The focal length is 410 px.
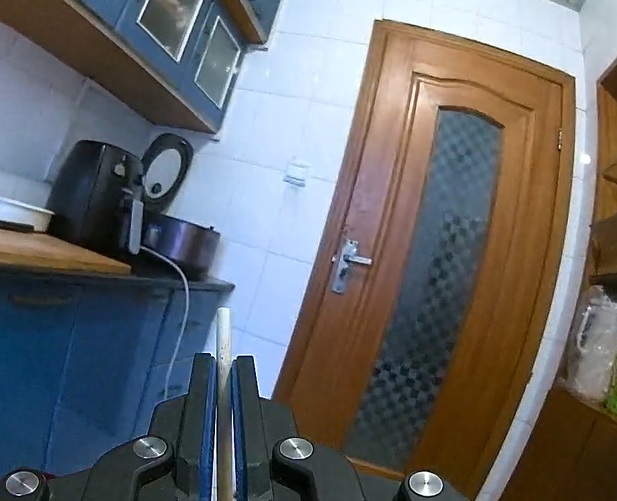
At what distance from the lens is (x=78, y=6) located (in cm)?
68.5

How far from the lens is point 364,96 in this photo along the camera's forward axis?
1.45 meters

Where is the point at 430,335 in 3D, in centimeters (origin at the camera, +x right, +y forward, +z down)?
(42.2, 135.0, 28.1)

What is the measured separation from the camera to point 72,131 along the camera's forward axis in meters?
1.14

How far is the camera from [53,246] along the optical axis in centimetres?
73.3

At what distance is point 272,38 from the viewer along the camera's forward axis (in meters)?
1.55

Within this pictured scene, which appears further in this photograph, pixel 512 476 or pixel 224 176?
pixel 224 176

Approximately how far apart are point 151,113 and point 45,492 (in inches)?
61.27

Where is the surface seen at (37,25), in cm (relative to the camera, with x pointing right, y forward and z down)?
(-65.2, 76.4, -58.6)

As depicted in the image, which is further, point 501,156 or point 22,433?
point 501,156

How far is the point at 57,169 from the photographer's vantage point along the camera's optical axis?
3.669 ft

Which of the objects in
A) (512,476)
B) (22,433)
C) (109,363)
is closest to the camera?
(22,433)

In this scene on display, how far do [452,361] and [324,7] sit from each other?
4.783 ft

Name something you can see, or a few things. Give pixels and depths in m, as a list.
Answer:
- air fryer [95,195]: 0.935 m
- wooden door [430,241]: 1.379 m

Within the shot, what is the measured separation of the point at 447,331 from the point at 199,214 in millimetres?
991

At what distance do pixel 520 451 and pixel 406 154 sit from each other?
114.5 cm

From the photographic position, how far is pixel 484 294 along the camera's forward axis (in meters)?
1.34

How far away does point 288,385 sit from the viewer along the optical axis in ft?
4.54
